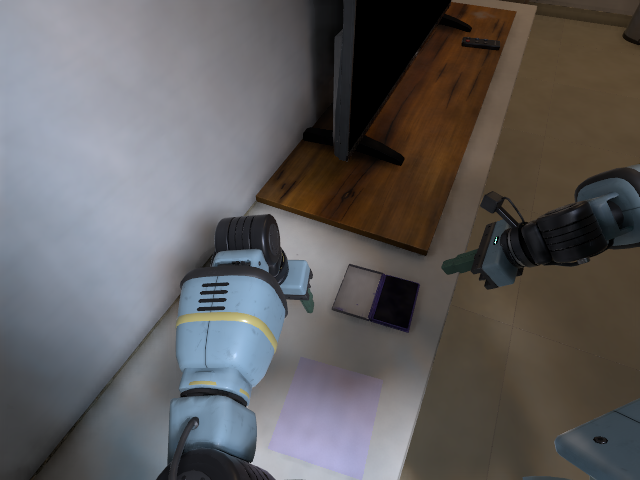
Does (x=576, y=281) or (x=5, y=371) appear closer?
(x=5, y=371)

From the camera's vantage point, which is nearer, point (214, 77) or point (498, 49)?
point (214, 77)

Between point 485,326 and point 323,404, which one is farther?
point 485,326

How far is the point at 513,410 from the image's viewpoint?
1219 millimetres

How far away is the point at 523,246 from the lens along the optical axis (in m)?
0.611

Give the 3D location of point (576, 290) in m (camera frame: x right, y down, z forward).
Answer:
(0.923, 0.182, 1.497)

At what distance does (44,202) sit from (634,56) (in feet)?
11.264

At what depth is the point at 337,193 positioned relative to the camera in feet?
3.296

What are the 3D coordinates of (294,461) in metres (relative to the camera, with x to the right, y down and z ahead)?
(-0.039, 0.337, 0.634)

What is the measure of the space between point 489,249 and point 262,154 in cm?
55.7

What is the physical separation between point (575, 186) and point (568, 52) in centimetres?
141.7

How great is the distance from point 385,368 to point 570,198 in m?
1.516

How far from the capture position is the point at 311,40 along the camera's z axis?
102.5cm

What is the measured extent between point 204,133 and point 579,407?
4.195ft

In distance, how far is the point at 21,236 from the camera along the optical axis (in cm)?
48.8

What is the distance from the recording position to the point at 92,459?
2.092 feet

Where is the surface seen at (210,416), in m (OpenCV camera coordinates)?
(-0.100, 0.161, 0.379)

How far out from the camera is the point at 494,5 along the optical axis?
6.056 feet

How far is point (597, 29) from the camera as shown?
117.46 inches

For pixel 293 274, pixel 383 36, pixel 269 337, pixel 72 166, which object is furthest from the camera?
pixel 383 36

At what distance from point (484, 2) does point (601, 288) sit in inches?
52.18

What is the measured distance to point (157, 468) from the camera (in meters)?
0.629

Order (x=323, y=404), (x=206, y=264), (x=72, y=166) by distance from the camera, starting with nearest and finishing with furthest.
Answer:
(x=72, y=166)
(x=323, y=404)
(x=206, y=264)
